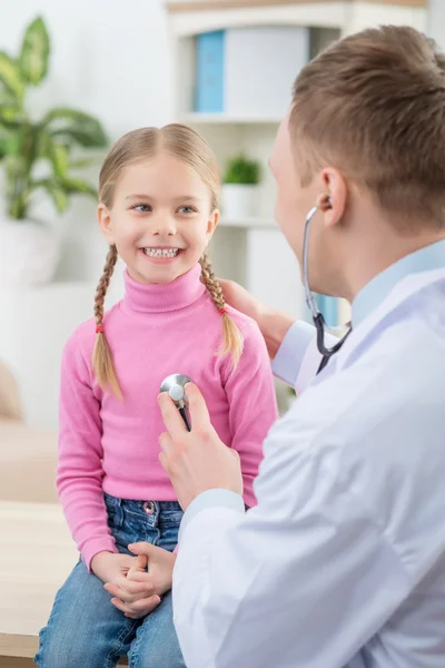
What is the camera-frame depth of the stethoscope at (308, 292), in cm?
113.6
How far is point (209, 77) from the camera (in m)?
3.83
